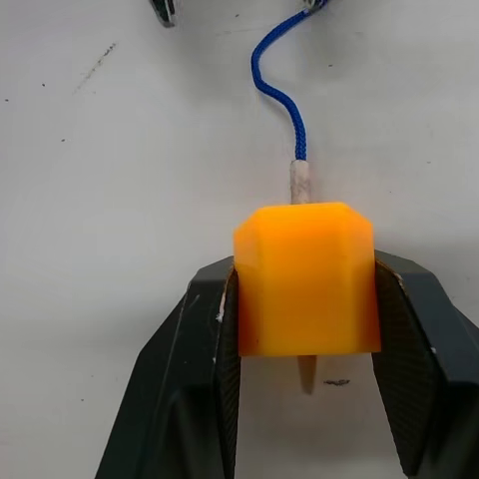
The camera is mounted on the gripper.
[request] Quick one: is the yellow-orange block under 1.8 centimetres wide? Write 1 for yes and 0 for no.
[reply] 0
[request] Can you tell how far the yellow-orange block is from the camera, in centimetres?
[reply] Roughly 7.8 centimetres.
